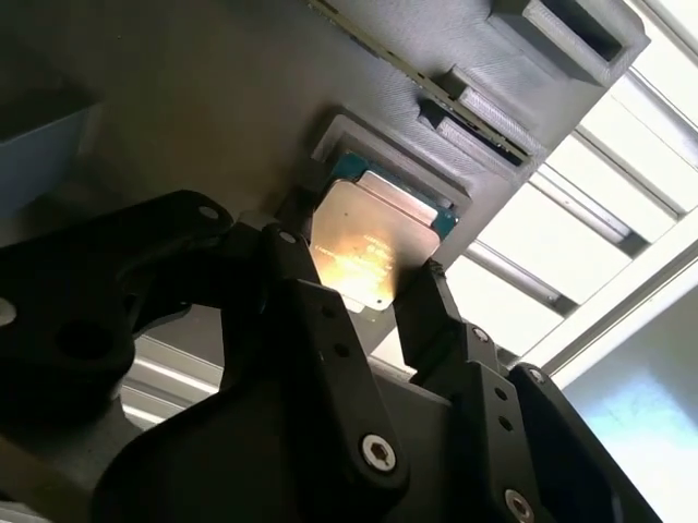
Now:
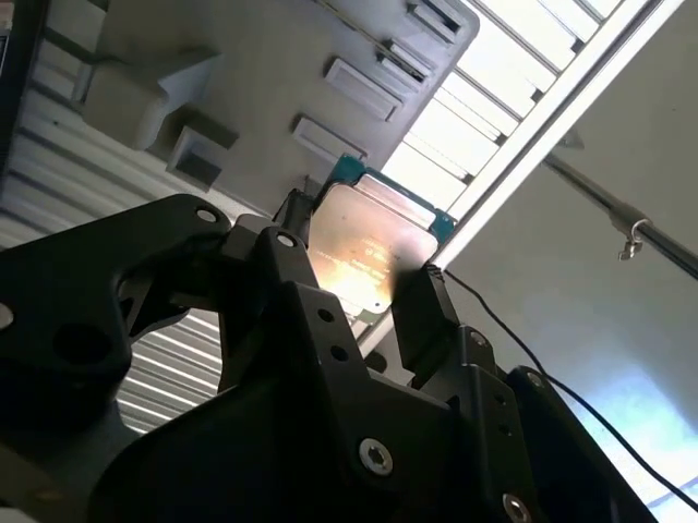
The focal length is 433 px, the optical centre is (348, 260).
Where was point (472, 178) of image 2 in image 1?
[574, 306]
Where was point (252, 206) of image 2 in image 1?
[190, 351]
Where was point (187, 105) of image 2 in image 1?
[42, 197]
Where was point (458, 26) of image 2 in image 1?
[621, 49]
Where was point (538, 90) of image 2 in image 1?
out of view
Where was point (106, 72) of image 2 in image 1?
out of view
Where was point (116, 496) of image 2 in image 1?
on the gripper
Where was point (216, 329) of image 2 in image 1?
hidden
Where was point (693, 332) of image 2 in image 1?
out of view
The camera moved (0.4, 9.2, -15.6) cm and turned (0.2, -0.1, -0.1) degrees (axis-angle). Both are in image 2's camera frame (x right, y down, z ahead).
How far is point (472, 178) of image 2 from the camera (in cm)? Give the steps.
In image 1: (574, 306)
Lens distortion: small
With the camera's turn undone = (574, 306) rotated by (-0.2, 0.1, 0.1) degrees = (575, 308)
Parallax in y = 308 - 178 = 130 px
Pixels from centre = 308 - 260 = 48 px
Depth = (focal length * move down - pixels from centre * move ahead) / parallax = (433 * 9.2 - 48 * (-15.6)) / 130 = (3983.6 - (-748.8)) / 130 = 4732.4 / 130 = 36.4 cm
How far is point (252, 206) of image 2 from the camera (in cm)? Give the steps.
In image 1: (190, 351)
Lens distortion: small
With the camera's turn undone = (190, 351) rotated by (-0.2, 0.1, 0.1) degrees = (191, 352)
Parallax in y = 352 - 206 = 146 px
Pixels from centre = 352 - 260 = 92 px
Depth = (focal length * move down - pixels from centre * move ahead) / parallax = (433 * 9.2 - 92 * (-15.6)) / 146 = (3983.6 - (-1435.2)) / 146 = 5418.8 / 146 = 37.1 cm
